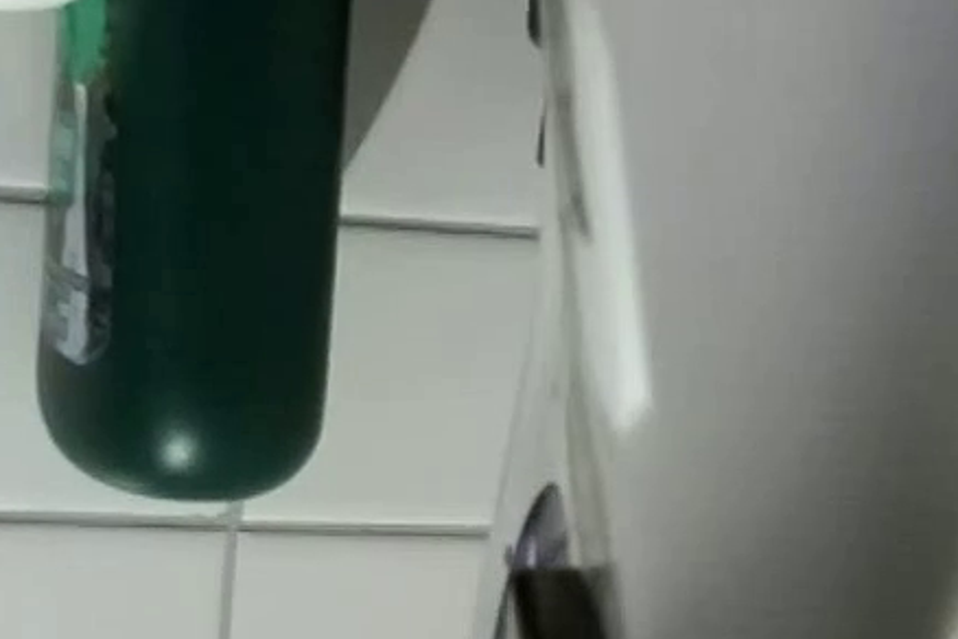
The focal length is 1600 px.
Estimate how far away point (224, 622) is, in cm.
38.2
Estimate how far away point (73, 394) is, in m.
0.290
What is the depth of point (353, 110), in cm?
35.3
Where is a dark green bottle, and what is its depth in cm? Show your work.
Pixel: (206, 29)
Edges: (57, 101), (341, 120)
Apparent span = √((341 − 57)² + (120 − 101)²) = 285 px
True span ≈ 5.1 cm
Depth = focal length × true span / apparent span = 1600 × 5.1 / 285 = 28.6 cm
